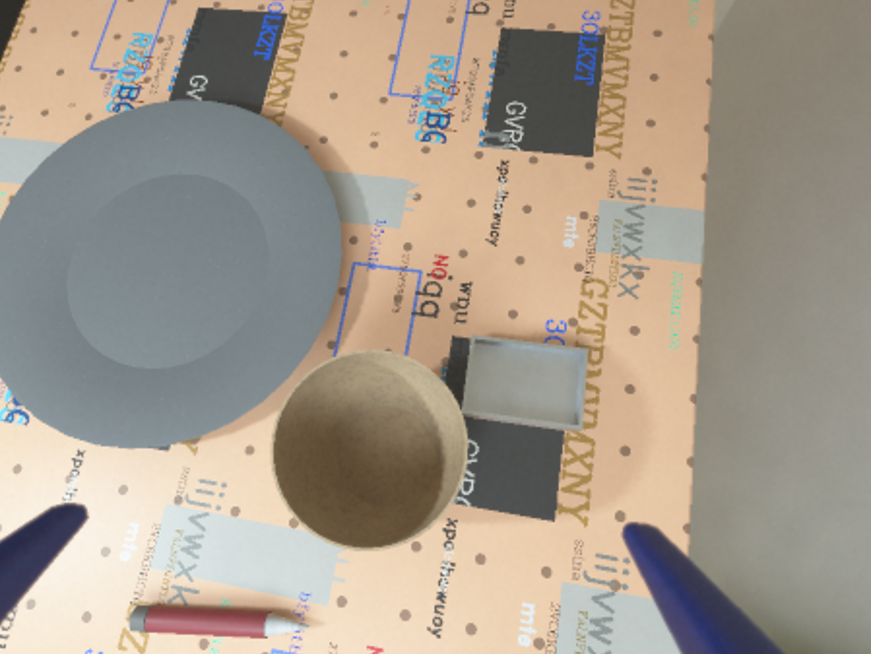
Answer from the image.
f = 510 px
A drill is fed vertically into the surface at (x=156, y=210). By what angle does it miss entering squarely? 0°
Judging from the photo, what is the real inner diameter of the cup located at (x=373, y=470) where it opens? 9 cm
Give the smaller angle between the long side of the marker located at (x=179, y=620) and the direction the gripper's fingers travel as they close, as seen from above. 1°
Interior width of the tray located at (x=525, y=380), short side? 5 cm
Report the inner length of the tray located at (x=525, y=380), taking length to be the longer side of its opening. 7 cm
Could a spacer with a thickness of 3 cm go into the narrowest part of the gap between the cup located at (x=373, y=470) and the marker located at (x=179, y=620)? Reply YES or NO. YES
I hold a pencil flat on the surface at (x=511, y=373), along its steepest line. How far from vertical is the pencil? 90°
